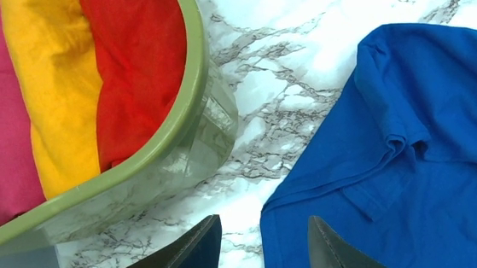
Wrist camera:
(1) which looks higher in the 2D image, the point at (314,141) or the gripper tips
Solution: The point at (314,141) is higher in the 2D image.
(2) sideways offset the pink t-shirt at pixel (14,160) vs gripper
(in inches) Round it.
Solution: I'd say 8 inches to the left.
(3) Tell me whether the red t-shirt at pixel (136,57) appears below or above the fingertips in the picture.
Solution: In the picture, the red t-shirt at pixel (136,57) is above the fingertips.
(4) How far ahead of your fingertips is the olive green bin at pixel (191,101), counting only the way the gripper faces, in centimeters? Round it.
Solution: 6 centimeters.
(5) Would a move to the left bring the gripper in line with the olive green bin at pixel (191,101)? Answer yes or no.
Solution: Yes.
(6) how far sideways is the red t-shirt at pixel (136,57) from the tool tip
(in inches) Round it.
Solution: Roughly 4 inches to the left for the red t-shirt at pixel (136,57).
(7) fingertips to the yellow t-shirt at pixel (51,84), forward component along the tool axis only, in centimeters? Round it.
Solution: Close to 15 centimeters.
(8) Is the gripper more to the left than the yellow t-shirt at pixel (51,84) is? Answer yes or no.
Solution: No.
